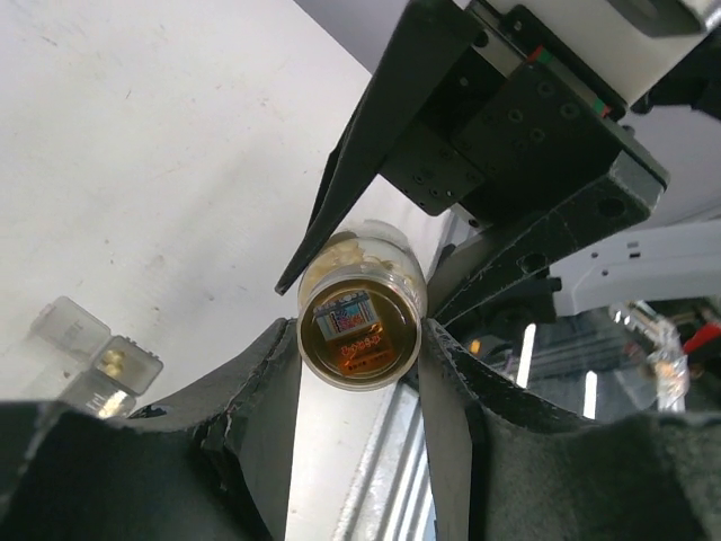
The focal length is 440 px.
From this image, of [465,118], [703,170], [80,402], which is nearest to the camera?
[465,118]

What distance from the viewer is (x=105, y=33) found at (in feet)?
1.286

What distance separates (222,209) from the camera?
397 mm

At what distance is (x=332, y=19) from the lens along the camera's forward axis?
594 mm

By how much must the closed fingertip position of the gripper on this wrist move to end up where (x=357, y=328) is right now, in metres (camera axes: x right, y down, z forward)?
(-0.001, -0.001, -0.011)

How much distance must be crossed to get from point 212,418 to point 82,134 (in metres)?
0.372

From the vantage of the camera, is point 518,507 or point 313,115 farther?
point 313,115

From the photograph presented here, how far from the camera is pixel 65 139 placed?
1.119 ft

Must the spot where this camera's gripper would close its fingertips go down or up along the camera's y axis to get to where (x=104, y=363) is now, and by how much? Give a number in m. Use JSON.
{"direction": "down", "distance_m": 0.040}

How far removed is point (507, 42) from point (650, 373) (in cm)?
79.0

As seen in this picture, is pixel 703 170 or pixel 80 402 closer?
pixel 80 402

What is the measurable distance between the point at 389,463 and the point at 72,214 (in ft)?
1.097

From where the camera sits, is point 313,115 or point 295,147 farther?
point 313,115

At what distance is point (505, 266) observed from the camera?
0.165 metres

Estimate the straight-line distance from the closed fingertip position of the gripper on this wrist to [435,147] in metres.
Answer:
0.083

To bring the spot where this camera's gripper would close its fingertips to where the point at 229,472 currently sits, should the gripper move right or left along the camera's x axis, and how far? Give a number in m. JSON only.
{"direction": "left", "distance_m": 0.018}

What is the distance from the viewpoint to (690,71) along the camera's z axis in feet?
0.594

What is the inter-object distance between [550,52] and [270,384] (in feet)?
0.422

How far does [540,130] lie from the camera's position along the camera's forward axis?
14.8 cm

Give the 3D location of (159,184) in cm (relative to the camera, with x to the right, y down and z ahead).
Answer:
(-17.0, -7.7, 37.1)

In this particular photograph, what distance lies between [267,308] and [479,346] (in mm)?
258

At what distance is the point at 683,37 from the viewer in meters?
0.119

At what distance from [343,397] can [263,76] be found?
0.350m

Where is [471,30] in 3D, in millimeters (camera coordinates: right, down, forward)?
(32, -71, 128)

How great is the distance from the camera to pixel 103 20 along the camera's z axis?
395 millimetres

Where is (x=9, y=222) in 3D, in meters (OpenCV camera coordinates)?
(-0.242, -0.036, 0.301)

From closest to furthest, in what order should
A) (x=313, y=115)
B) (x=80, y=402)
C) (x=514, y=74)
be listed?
(x=514, y=74)
(x=80, y=402)
(x=313, y=115)
